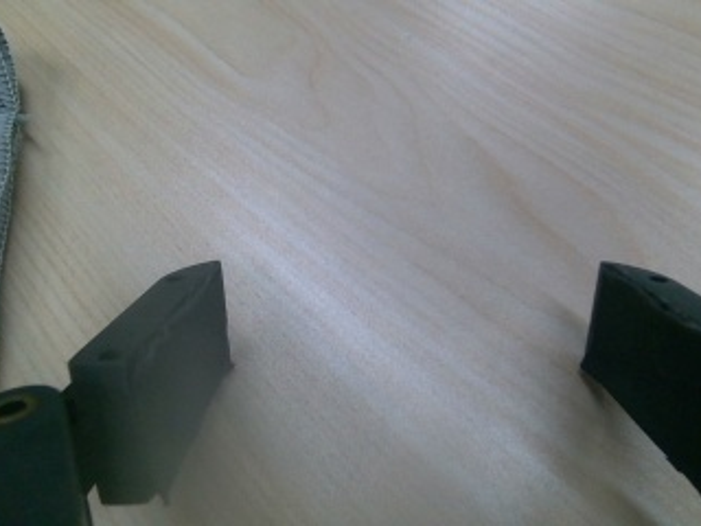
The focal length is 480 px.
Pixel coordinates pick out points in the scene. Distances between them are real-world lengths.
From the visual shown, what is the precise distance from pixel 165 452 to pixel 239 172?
0.08m

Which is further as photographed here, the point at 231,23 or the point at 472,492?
the point at 231,23

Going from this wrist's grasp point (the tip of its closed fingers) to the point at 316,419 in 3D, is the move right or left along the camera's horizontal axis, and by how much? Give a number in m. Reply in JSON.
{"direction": "left", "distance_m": 0.019}

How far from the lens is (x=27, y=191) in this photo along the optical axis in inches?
5.05

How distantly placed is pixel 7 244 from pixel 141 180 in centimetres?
3.5

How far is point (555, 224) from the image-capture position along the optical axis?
0.386 ft

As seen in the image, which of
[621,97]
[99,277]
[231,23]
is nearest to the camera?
[99,277]

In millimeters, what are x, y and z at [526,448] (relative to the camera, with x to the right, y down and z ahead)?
(35, 37, 93)

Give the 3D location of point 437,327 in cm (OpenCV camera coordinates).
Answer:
(1.9, 1.4, 10.6)

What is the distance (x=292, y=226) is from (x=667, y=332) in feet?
0.27

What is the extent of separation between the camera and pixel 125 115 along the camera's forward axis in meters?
0.14

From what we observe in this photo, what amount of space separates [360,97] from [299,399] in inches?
3.52

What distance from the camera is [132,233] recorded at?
121 mm

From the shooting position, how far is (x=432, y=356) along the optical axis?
0.337 ft

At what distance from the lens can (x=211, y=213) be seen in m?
0.12

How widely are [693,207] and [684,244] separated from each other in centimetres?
1.3

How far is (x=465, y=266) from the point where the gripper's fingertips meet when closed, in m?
0.02

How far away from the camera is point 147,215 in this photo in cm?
12.3

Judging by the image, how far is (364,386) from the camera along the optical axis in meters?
0.10

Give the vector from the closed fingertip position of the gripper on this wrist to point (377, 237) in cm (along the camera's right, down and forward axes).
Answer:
(-0.6, -1.3, 0.6)

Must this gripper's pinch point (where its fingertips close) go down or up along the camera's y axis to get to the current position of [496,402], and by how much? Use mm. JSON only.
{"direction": "down", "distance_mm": 22}

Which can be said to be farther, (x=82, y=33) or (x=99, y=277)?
(x=82, y=33)

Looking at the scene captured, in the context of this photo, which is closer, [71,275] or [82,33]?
[71,275]

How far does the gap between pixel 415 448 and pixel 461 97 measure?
3.92 inches

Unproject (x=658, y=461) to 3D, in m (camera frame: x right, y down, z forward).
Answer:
(0.061, 0.039, 0.091)

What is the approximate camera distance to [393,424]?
3.79 inches

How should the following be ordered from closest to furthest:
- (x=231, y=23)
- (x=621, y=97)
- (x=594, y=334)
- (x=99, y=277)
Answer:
(x=594, y=334)
(x=99, y=277)
(x=621, y=97)
(x=231, y=23)
